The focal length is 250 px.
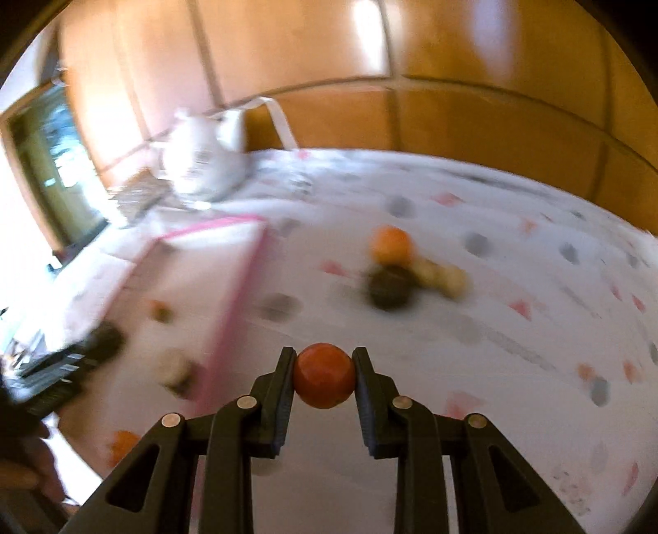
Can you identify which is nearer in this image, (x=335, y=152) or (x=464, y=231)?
(x=464, y=231)

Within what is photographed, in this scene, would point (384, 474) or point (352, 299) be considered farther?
point (352, 299)

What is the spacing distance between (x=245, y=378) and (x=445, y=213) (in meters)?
0.258

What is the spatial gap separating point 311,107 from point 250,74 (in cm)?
15.2

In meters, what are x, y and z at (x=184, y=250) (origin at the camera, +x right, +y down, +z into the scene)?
(-0.188, -0.048, 0.304)

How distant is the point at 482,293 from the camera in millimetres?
193

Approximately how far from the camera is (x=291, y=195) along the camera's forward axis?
0.360 meters

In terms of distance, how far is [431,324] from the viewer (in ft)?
0.598

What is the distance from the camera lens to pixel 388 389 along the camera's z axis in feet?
0.281

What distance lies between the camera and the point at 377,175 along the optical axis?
0.361 metres

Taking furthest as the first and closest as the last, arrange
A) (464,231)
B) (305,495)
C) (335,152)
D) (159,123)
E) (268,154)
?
(159,123)
(268,154)
(335,152)
(464,231)
(305,495)

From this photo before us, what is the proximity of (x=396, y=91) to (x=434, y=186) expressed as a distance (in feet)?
0.565

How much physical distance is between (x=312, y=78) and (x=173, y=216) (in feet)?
1.170

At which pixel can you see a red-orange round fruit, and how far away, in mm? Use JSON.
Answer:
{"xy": [325, 376], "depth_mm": 97}

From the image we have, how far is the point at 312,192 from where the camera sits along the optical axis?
1.169 ft

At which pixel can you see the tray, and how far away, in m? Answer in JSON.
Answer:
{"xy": [239, 296], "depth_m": 0.205}

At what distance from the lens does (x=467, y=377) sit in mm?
147

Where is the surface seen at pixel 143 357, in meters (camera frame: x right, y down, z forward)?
(-0.174, 0.069, 0.192)

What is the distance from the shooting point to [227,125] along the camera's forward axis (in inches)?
13.64
